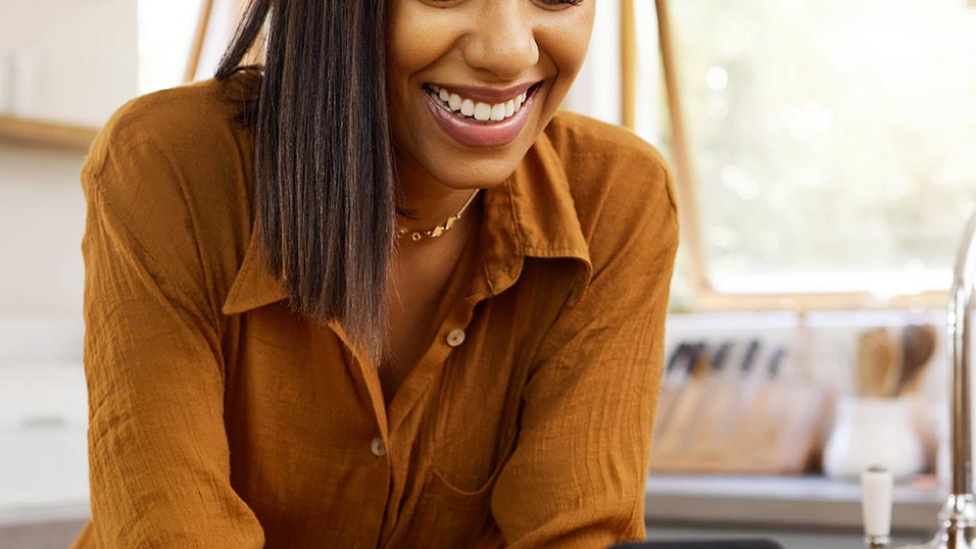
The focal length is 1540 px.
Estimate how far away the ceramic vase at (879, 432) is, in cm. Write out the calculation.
Endpoints: (823, 451), (923, 451)
Actual size: about 19.4 cm
Size in the image = 923 - 823 = 100 px
Distance from the camera = focal length * actual size / size in the image = 1540 * 19.4 / 100 = 298.8 cm
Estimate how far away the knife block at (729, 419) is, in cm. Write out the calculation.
Endpoints: (656, 427), (823, 430)
Actual size: about 34.6 cm
Size in the image = sqrt((823 - 656)^2 + (430 - 427)^2) = 167 px
Distance from the camera = focal length * actual size / size in the image = 1540 * 34.6 / 167 = 319.1 cm
